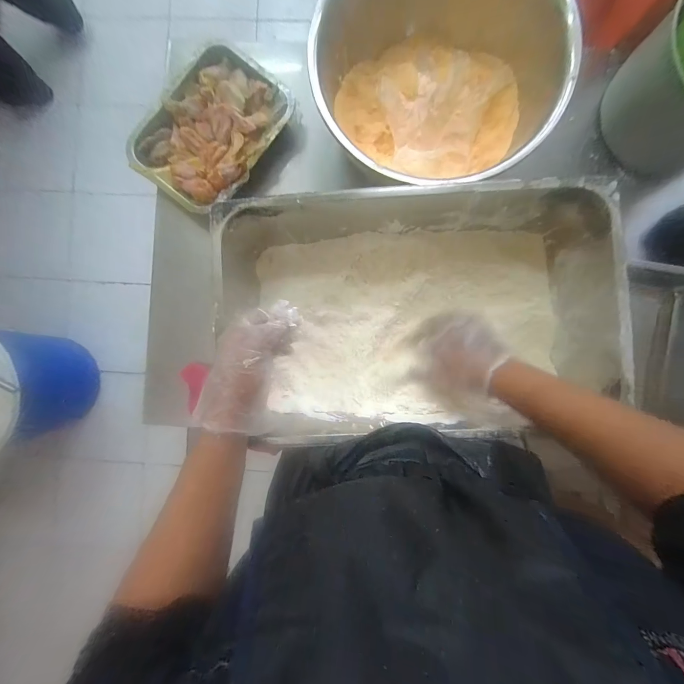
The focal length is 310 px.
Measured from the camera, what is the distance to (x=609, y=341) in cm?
40.5

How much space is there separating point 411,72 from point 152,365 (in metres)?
0.665

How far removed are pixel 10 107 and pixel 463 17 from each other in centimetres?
197.8

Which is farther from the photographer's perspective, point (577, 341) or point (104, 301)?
point (104, 301)

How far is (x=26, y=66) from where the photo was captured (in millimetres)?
1346

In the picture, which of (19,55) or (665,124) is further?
(19,55)

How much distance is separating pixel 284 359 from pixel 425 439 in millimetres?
271

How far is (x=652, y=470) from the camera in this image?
10.84 inches

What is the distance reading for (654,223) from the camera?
1.751ft

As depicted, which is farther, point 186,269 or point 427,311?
point 186,269

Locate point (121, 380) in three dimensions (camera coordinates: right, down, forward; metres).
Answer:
(-1.128, 0.199, 1.584)

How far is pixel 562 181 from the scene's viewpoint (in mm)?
395

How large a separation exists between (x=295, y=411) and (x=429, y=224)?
36.3 centimetres

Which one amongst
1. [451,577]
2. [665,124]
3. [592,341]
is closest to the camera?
[451,577]

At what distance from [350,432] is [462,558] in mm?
212

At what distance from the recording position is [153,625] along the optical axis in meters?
0.266

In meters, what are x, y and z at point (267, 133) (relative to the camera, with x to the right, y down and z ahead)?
(-0.122, -0.340, 0.504)

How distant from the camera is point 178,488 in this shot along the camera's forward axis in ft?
1.058

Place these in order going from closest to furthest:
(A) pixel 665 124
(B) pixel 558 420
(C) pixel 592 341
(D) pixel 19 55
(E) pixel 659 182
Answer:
(B) pixel 558 420, (C) pixel 592 341, (A) pixel 665 124, (E) pixel 659 182, (D) pixel 19 55

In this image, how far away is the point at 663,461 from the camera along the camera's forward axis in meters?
0.272

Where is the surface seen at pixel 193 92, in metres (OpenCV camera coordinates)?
(-0.258, -0.435, 0.538)

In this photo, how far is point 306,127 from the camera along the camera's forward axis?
1.791ft

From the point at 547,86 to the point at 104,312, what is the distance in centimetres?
176.5
